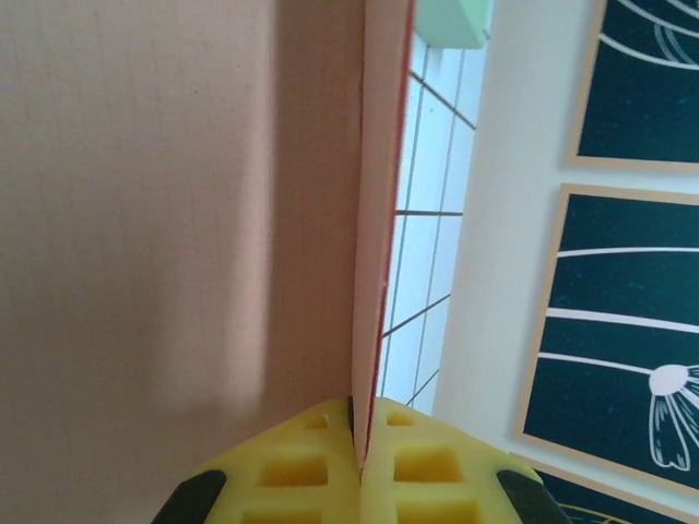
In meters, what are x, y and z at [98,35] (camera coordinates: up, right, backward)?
(0.060, -0.065, -0.110)

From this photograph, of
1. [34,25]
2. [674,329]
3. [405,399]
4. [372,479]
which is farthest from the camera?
[674,329]

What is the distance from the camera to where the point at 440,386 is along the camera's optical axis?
58.5cm

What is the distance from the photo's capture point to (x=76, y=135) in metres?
0.110

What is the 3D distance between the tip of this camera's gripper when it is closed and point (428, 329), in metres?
0.388

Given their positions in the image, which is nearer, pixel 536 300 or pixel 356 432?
pixel 356 432

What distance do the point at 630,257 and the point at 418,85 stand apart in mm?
333

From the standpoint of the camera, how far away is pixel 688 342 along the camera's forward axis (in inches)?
18.30

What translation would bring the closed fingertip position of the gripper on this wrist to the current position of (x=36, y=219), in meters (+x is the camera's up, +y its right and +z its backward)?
(0.046, -0.079, -0.012)

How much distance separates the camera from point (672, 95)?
451mm

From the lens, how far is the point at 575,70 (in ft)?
1.597

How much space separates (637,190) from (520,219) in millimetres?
125

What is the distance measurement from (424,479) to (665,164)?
0.528m

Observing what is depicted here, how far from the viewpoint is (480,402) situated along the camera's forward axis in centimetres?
57.2

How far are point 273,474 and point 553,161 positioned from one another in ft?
1.732

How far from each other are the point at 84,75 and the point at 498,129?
19.76 inches

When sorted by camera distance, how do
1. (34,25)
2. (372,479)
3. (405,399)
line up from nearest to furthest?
(372,479) → (34,25) → (405,399)

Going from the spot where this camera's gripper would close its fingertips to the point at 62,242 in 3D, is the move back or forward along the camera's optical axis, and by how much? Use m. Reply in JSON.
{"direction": "forward", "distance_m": 0.019}

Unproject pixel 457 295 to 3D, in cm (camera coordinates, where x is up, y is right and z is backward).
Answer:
(-3.8, 14.2, -56.6)

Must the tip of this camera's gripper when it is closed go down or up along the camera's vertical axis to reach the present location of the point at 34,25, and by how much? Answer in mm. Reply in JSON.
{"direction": "up", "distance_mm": 89}

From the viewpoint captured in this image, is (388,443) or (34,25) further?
(34,25)

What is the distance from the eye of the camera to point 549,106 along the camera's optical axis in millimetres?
501

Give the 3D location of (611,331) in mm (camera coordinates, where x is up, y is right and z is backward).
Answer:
(-75, 304, -497)

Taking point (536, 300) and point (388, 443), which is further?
point (536, 300)

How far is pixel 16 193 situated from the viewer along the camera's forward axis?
0.100 metres

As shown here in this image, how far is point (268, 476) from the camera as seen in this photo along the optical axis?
0.225ft

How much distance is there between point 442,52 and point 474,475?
0.365 m
